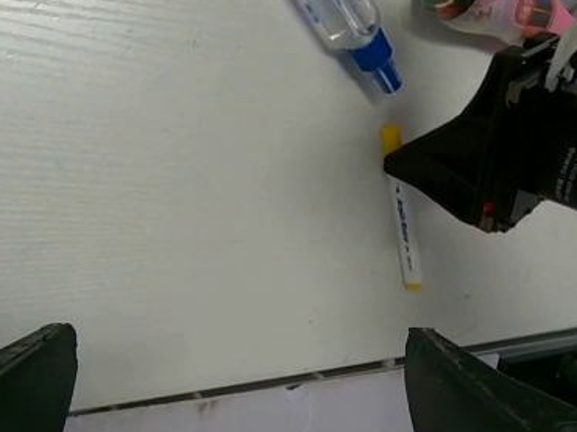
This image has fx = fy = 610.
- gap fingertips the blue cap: 0.271 metres
